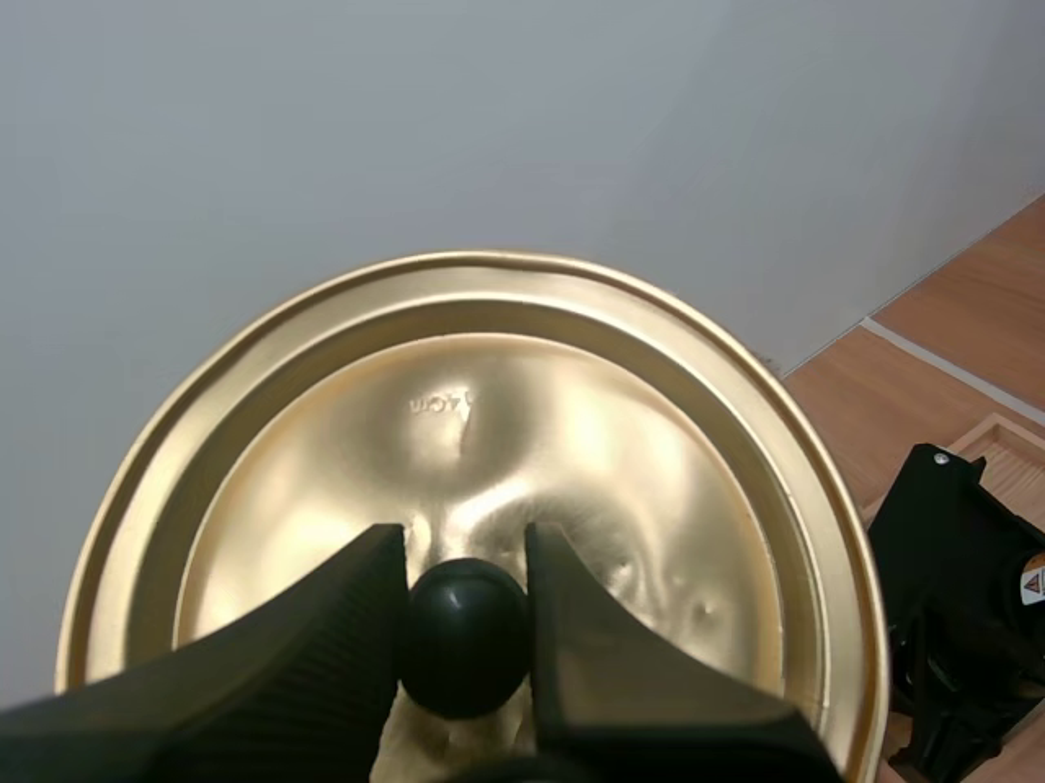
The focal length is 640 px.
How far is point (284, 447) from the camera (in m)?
0.146
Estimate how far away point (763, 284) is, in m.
0.507
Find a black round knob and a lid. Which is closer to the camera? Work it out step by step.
Black round knob: at (466, 628), depth ≈ 11.0 cm
Lid: at (462, 398), depth ≈ 14.7 cm
Depths: 11.0 < 14.7
Answer: black round knob
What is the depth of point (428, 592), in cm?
11.4
